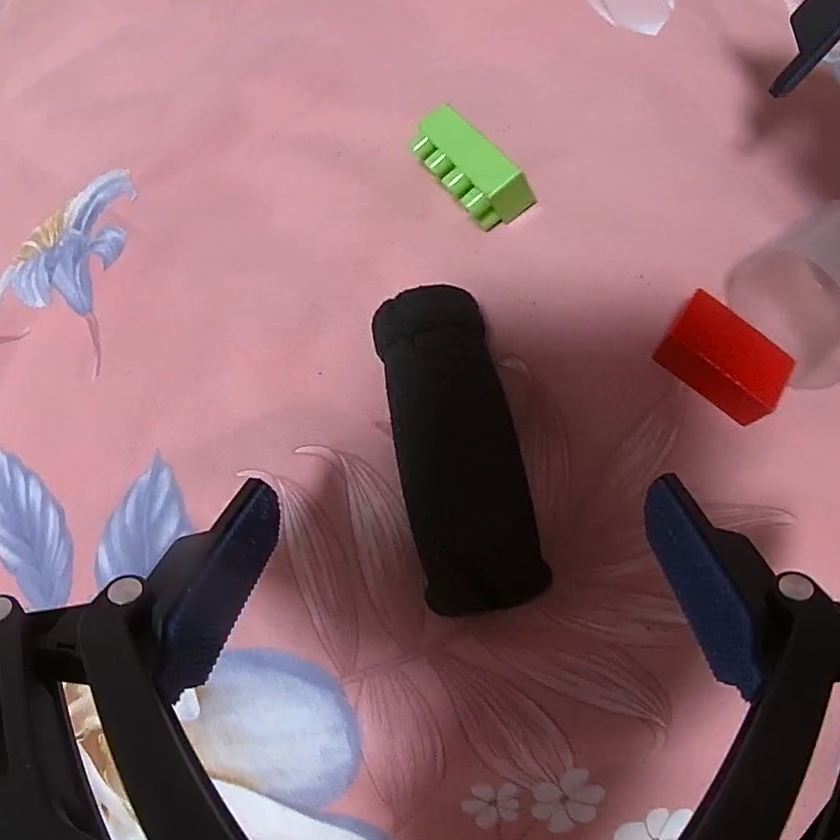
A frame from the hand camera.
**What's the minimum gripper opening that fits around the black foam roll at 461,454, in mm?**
Roughly 31 millimetres.

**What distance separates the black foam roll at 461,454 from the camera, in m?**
Roughly 0.12 metres.

